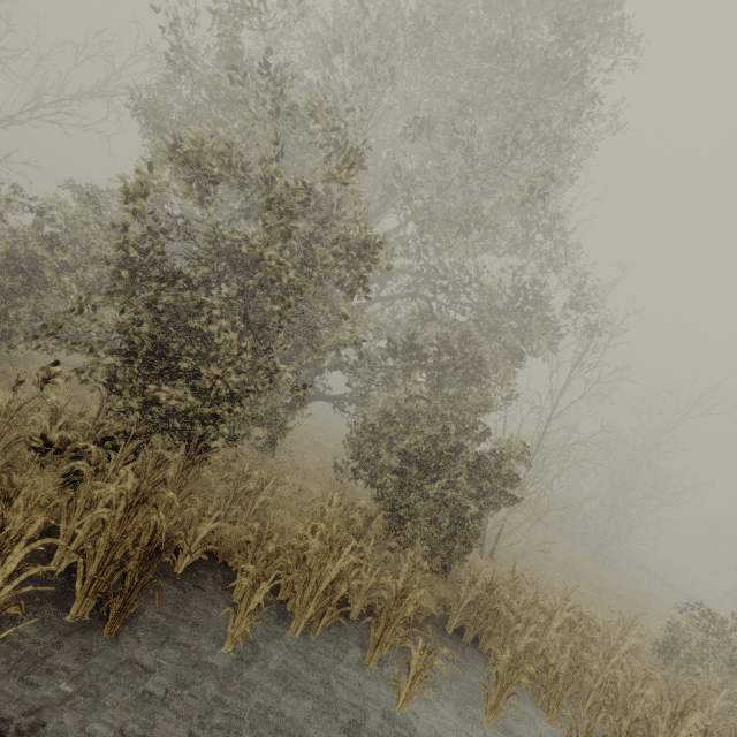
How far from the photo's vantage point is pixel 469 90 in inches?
411

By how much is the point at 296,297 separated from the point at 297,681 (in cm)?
583

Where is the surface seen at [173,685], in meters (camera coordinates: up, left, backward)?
(-3.54, 2.18, -4.12)

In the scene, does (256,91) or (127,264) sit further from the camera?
(256,91)

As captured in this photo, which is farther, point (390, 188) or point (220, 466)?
point (390, 188)

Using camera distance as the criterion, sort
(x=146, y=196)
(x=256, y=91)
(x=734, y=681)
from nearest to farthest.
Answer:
(x=146, y=196)
(x=256, y=91)
(x=734, y=681)

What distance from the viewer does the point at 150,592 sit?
14.3 feet

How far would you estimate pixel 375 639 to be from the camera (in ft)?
19.2

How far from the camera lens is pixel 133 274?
5887 mm

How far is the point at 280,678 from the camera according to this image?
486cm

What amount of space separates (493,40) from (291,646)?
13167 millimetres

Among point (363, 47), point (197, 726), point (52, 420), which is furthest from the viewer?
point (363, 47)

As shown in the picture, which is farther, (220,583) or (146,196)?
(220,583)

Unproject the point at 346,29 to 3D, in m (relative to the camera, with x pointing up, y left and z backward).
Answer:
(10.91, 0.72, -11.85)

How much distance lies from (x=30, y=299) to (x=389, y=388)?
9.09m

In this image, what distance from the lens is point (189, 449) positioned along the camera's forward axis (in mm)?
6156

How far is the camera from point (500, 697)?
5.81 meters

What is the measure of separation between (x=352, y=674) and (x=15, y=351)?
1073 centimetres

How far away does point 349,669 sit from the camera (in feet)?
18.3

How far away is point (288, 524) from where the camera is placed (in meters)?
7.89

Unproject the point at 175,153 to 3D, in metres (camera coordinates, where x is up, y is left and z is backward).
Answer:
(3.41, 3.06, -5.85)

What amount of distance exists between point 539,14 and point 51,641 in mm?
15377

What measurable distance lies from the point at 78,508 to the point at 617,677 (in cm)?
981
